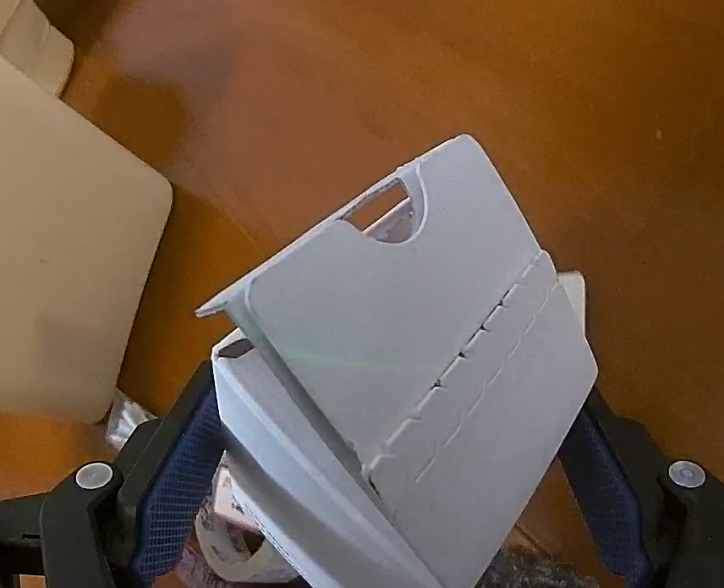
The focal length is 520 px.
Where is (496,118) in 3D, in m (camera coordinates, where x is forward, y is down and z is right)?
(0.273, -0.097, 0.075)

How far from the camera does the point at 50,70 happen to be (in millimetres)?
553

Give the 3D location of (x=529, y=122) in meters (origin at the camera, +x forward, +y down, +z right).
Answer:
(0.263, -0.092, 0.091)

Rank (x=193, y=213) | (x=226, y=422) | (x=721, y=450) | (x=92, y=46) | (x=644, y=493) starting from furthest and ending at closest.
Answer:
(x=92, y=46) > (x=193, y=213) > (x=721, y=450) > (x=226, y=422) > (x=644, y=493)

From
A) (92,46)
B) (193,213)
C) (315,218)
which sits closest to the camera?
(315,218)

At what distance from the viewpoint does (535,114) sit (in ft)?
0.862

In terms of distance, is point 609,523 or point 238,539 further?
point 238,539

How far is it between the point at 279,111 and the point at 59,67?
440 millimetres

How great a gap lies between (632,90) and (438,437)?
245 mm

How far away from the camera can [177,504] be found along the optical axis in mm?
83

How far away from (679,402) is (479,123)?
0.182 m

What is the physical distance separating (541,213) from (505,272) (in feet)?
0.543

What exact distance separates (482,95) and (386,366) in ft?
0.810

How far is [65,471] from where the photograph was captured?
1.181 ft

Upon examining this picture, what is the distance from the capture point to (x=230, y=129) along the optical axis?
375 millimetres

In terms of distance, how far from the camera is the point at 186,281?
0.346 metres

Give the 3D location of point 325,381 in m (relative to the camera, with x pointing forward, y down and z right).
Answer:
(0.073, 0.012, -0.005)

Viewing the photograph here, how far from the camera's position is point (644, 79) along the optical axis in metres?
0.237

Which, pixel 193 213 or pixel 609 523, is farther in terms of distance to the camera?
pixel 193 213

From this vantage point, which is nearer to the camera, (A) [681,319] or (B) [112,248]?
(A) [681,319]

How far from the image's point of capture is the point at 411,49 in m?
0.316

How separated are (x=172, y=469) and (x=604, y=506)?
0.077 m

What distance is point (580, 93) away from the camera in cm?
25.3
